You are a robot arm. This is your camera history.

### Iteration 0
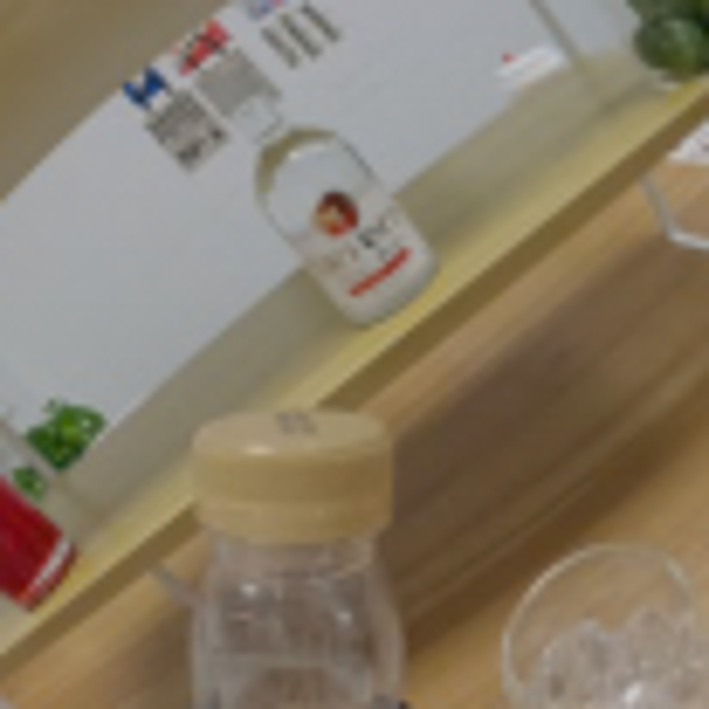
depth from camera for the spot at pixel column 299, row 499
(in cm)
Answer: Seen from the camera, the spot at pixel column 299, row 499 lies at a depth of 8.6 cm.
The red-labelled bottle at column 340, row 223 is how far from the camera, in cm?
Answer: The red-labelled bottle at column 340, row 223 lies at roughly 19.1 cm from the camera.
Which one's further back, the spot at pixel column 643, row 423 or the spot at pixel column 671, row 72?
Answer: Of the spot at pixel column 643, row 423 and the spot at pixel column 671, row 72, the one with the larger depth is the spot at pixel column 643, row 423.

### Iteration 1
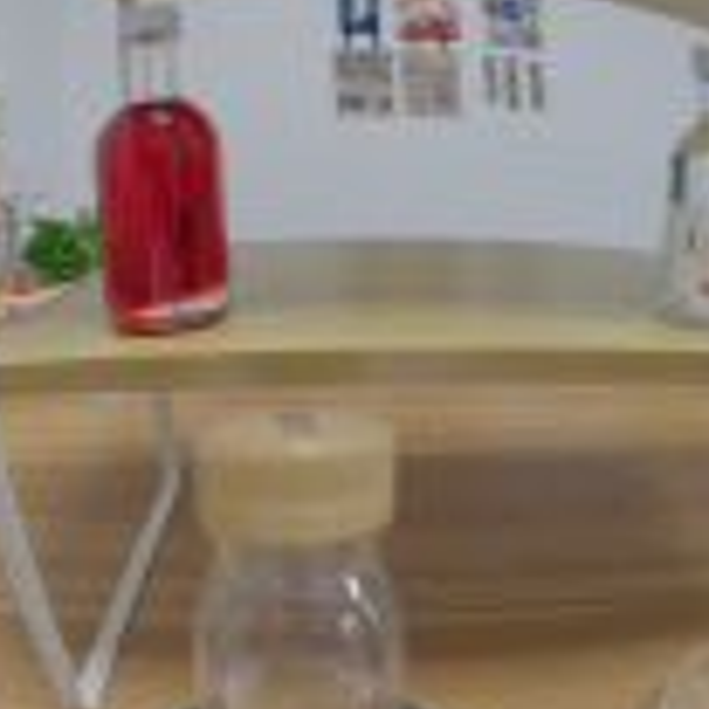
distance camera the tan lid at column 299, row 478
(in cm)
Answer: The distance from the camera to the tan lid at column 299, row 478 is 8.7 cm.
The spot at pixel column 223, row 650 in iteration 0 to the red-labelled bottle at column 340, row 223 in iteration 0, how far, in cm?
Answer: From the spot at pixel column 223, row 650 in iteration 0 to the red-labelled bottle at column 340, row 223 in iteration 0 it is 13.7 cm.
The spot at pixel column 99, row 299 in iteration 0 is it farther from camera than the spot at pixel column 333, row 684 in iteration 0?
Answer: Yes

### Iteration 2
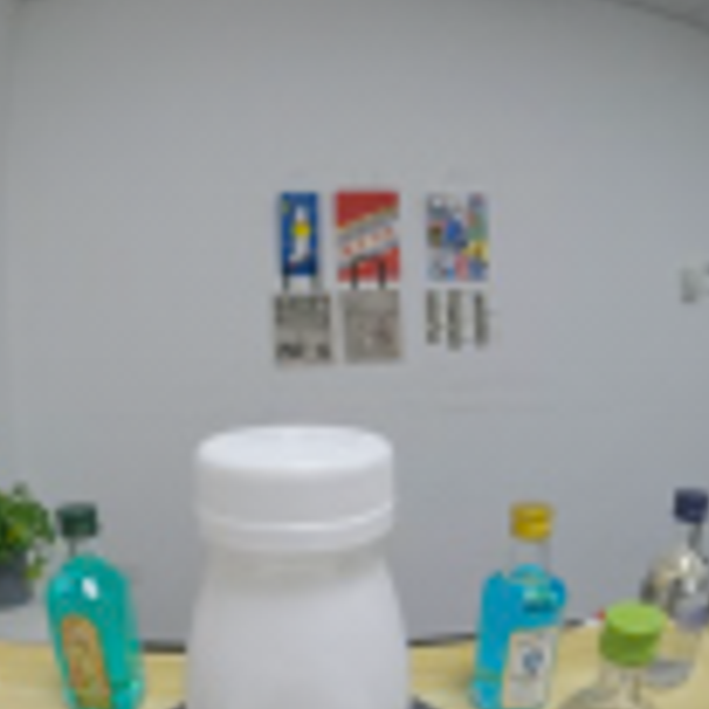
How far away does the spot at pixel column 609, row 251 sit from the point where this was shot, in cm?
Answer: The distance between the lens and the spot at pixel column 609, row 251 is 202.8 cm.
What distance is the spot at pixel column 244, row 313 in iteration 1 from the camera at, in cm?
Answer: Along the camera's viewing axis, the spot at pixel column 244, row 313 in iteration 1 is 19.0 cm out.
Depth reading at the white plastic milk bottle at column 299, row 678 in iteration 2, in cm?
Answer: Measured from the camera, the white plastic milk bottle at column 299, row 678 in iteration 2 is 8.8 cm away.

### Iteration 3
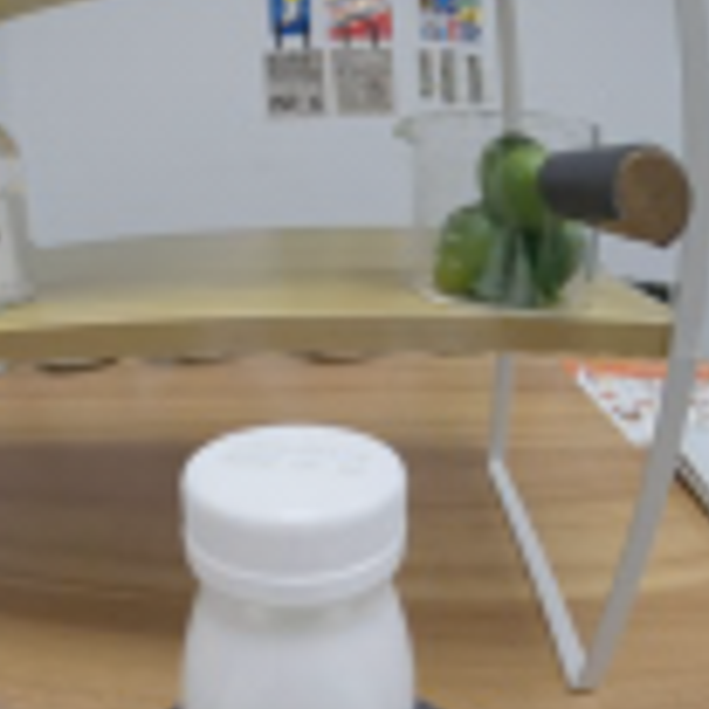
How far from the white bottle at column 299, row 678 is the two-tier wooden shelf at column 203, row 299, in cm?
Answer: Measured point to point, the two-tier wooden shelf at column 203, row 299 and the white bottle at column 299, row 678 are 12.3 cm apart.
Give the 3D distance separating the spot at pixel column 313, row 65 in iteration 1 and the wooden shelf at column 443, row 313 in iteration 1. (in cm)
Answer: The straight-line distance between the spot at pixel column 313, row 65 in iteration 1 and the wooden shelf at column 443, row 313 in iteration 1 is 185.6 cm.
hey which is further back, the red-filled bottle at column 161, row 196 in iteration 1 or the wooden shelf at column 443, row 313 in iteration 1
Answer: Depth comparison of the red-filled bottle at column 161, row 196 in iteration 1 and the wooden shelf at column 443, row 313 in iteration 1: the farther is the wooden shelf.
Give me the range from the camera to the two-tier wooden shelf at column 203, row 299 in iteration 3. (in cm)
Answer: In camera coordinates, the two-tier wooden shelf at column 203, row 299 in iteration 3 has a depth of 17.9 cm.
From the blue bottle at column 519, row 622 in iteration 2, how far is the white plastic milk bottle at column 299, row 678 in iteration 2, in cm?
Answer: From the blue bottle at column 519, row 622 in iteration 2 to the white plastic milk bottle at column 299, row 678 in iteration 2 it is 17.0 cm.
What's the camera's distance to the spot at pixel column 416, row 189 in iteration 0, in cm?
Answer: The spot at pixel column 416, row 189 in iteration 0 has a depth from the camera of 34.4 cm.
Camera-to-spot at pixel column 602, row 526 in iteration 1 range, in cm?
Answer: The spot at pixel column 602, row 526 in iteration 1 lies at roughly 34.2 cm from the camera.
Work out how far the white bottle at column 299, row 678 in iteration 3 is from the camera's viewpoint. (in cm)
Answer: Relative to the camera, the white bottle at column 299, row 678 in iteration 3 sits at a depth of 8.3 cm.
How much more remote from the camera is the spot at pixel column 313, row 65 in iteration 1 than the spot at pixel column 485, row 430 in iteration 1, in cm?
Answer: The extra depth of the spot at pixel column 313, row 65 in iteration 1 over the spot at pixel column 485, row 430 in iteration 1 is 131.8 cm.
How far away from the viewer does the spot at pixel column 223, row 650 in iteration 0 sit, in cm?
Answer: The photo places the spot at pixel column 223, row 650 in iteration 0 at a depth of 9.0 cm.
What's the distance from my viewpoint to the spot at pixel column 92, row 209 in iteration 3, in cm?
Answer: The camera is separated from the spot at pixel column 92, row 209 in iteration 3 by 191.3 cm.
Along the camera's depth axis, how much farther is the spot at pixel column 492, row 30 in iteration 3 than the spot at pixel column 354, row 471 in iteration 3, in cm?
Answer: Taking the spot at pixel column 354, row 471 in iteration 3 as the reference, the spot at pixel column 492, row 30 in iteration 3 is farther away by 168.0 cm.
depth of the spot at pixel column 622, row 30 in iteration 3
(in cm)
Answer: In camera coordinates, the spot at pixel column 622, row 30 in iteration 3 has a depth of 176.2 cm.
